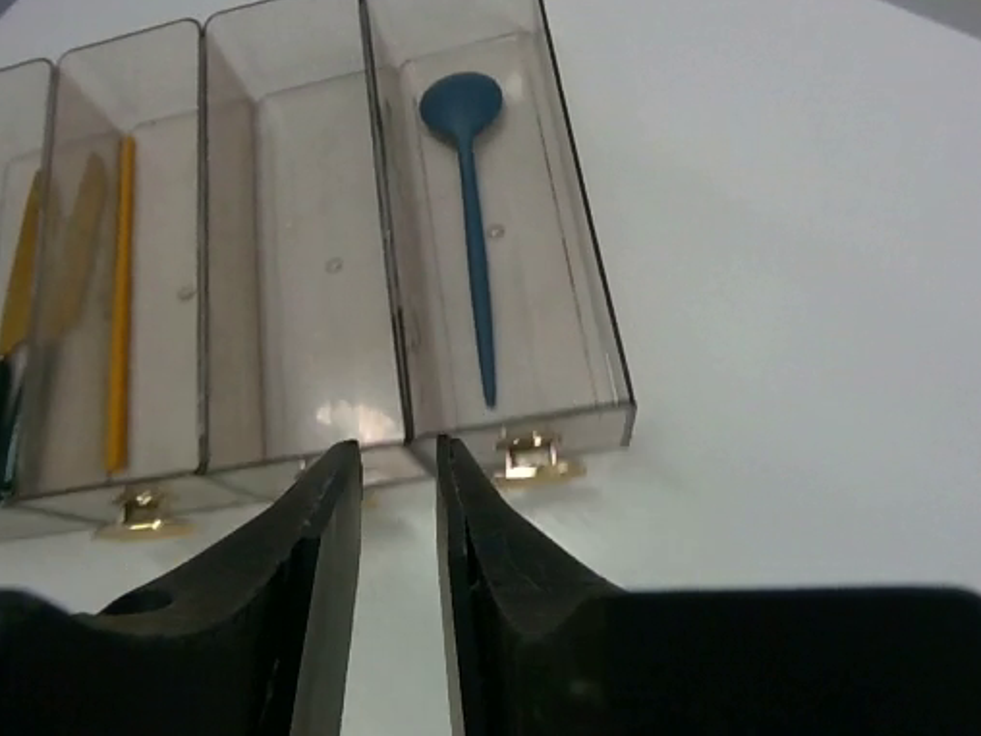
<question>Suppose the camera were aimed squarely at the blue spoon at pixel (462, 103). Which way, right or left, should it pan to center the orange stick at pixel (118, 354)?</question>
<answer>left</answer>
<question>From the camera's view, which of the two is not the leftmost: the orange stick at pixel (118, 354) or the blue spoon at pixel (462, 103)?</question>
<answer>the blue spoon</answer>
